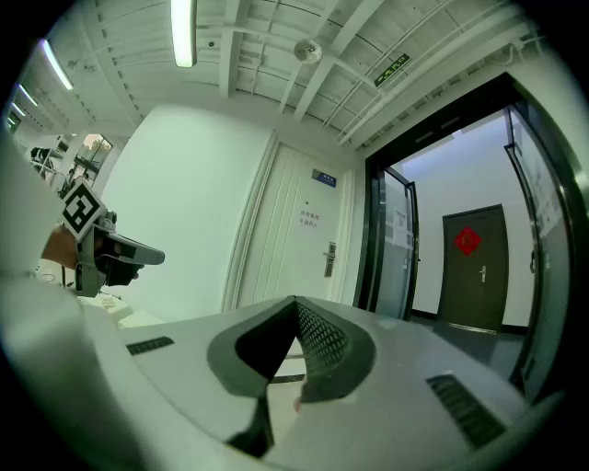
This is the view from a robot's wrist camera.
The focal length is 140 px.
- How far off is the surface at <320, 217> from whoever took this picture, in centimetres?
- 119 centimetres.
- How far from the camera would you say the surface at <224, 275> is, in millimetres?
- 862 millimetres.
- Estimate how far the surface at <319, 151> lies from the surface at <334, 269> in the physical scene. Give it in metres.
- 1.14 metres.
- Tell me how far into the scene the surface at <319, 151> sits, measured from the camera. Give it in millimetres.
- 1247 millimetres.
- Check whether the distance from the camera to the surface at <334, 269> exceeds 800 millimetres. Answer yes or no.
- Yes.
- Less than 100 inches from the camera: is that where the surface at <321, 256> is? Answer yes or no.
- Yes.
